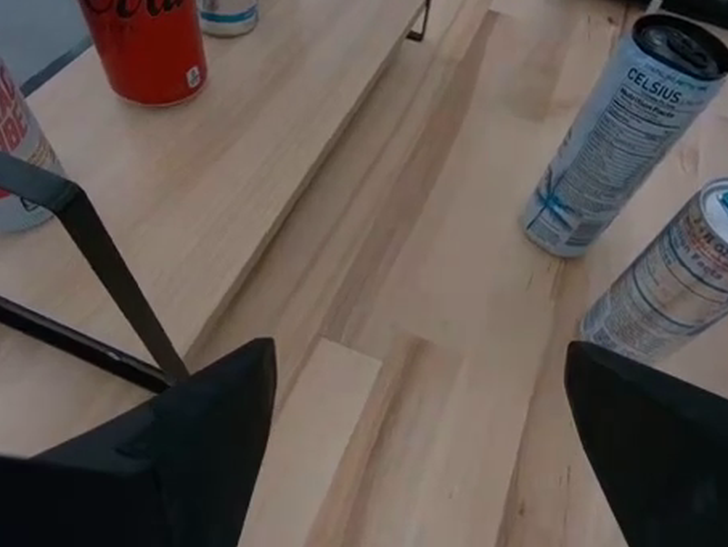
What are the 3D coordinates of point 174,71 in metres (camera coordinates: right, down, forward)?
(-0.122, -0.131, 0.342)

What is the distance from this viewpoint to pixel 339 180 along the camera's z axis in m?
0.402

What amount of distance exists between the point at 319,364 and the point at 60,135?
222mm

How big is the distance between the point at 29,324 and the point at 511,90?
422mm

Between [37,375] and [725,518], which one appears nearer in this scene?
[725,518]

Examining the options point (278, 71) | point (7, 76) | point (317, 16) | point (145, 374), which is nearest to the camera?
point (7, 76)

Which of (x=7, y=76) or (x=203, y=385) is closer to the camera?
(x=203, y=385)

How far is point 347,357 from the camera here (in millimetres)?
325

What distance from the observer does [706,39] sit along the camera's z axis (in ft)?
0.877

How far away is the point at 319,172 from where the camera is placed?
15.90 inches

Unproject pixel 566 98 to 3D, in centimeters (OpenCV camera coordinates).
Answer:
(19.0, -16.3, 47.9)

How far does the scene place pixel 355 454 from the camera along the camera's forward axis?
0.294 metres

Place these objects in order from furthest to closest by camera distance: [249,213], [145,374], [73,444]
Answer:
[249,213]
[145,374]
[73,444]

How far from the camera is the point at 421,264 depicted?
14.42 inches

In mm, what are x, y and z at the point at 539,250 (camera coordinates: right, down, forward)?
(131, -17, 382)

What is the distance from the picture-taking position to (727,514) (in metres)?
0.063

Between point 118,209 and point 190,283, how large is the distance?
0.230 feet

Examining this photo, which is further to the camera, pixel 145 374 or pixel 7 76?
pixel 145 374

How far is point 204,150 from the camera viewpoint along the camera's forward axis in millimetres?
346

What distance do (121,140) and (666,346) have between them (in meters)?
0.357

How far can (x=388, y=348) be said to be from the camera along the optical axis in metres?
0.330

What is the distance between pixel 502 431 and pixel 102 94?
34.6cm

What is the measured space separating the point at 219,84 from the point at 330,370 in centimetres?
22.3
